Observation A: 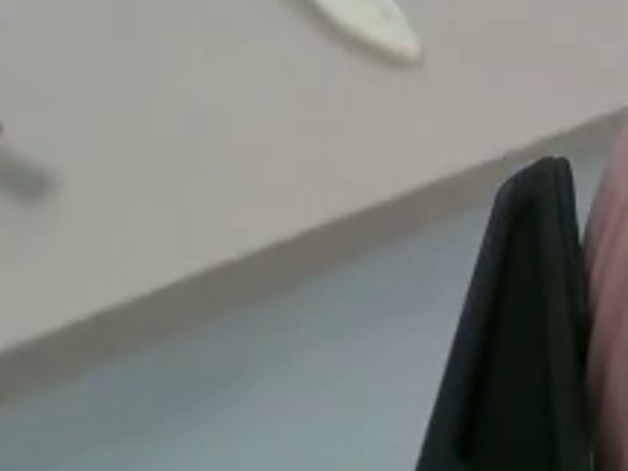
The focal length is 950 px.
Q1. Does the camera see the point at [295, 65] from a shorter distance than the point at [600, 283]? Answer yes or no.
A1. no

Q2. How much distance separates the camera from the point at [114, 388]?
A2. 29 cm

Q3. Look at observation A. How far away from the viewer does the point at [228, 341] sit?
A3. 30 cm

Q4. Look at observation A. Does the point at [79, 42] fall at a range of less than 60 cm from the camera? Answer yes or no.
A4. yes

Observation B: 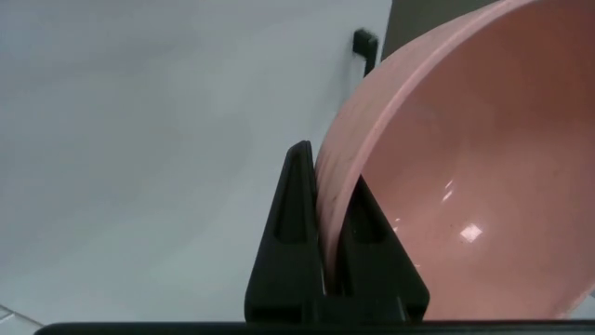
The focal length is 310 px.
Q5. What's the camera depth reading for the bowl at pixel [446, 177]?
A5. 16 cm

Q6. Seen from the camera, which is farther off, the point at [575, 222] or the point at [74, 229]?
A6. the point at [74, 229]

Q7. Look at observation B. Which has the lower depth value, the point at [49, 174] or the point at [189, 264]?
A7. the point at [49, 174]

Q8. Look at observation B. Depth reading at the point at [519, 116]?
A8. 14 cm

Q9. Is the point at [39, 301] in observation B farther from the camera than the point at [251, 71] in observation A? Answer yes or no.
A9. no

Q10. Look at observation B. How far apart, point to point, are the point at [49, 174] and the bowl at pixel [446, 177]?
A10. 24 cm

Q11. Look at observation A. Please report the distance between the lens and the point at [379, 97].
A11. 32 cm

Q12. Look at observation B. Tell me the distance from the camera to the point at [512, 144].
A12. 15 cm

